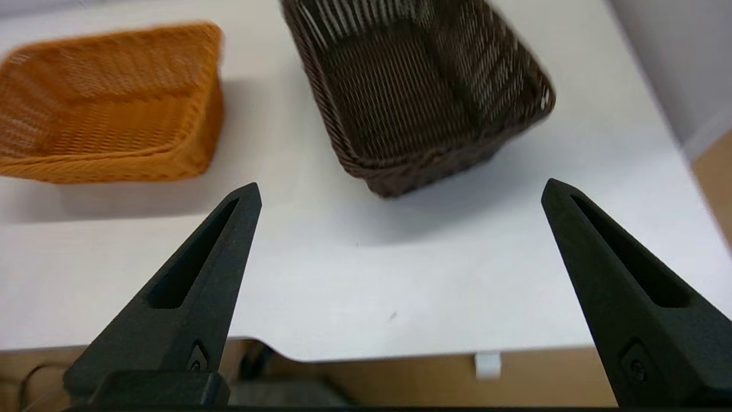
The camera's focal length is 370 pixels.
The vector from the spot at pixel (337, 146) to the dark basket @ (412, 86) has a length of 18.4cm.
Comparing how far the spot at pixel (621, 315) and the dark basket @ (412, 86) are from the camera, the farther is the dark basket @ (412, 86).
The camera is separated from the orange basket @ (108, 103) by 48.8cm.
Measured from the camera, the spot at pixel (424, 154) is 29.4cm away.
In this image, the depth of the spot at pixel (602, 173) is roughly 36.3cm.
Out of the spot at pixel (534, 287) and the spot at pixel (585, 46), closest to the camera is the spot at pixel (534, 287).
Along the camera's viewing axis, the spot at pixel (537, 205) is 35.6cm out.
Measured in 3D, the distance from the orange basket @ (108, 103) to the spot at pixel (537, 205) is 54.4cm.
